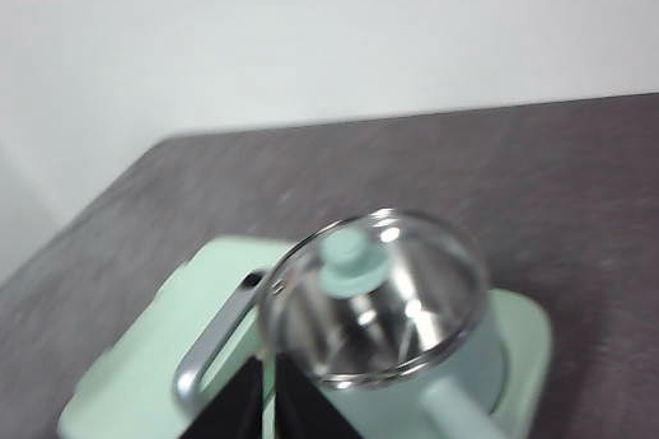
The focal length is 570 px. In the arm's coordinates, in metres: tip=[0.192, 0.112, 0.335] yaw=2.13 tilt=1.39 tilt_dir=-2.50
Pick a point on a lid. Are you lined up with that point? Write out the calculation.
Lid: at (396, 312)
Spot straight below the gripper: below the image
Offset right in the image ≈ 0.015 m
Offset up in the image ≈ 0.228 m
Image right, in the arm's axes = (cos(yaw), sin(yaw)) = (cos(2.13), sin(2.13)) = (-0.531, 0.848)
Image up, in the arm's axes = (-sin(yaw), cos(yaw)) = (-0.848, -0.531)
Move = offset right × image right + offset up × image up = 0.015 × (-0.531, 0.848) + 0.228 × (-0.848, -0.531) = (-0.201, -0.108) m
Goal = tip + move = (0.192, 0.112) + (-0.201, -0.108) = (-0.009, 0.004) m
Length of the move = √((-0.201)² + (-0.108)²) = 0.228 m
Lined up (within 0.02 m)? 0.228 ≥ 0.02, so no
